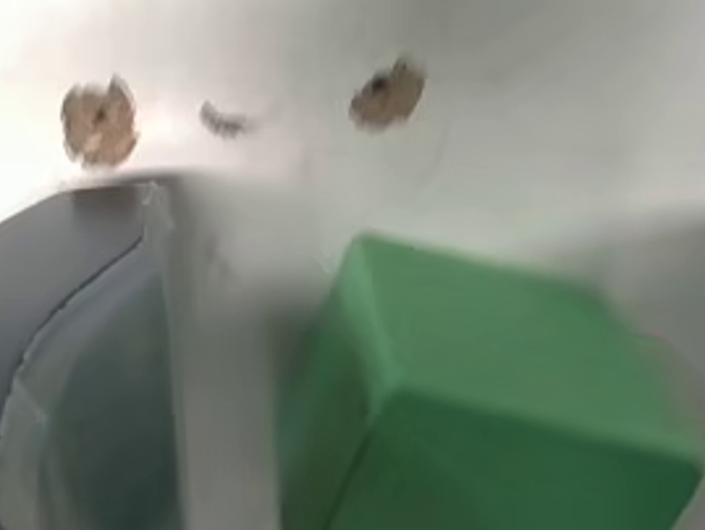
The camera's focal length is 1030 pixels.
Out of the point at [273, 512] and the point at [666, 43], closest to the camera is the point at [666, 43].
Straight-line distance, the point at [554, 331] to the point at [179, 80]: 6 centimeters.
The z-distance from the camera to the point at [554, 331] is 14 centimeters.
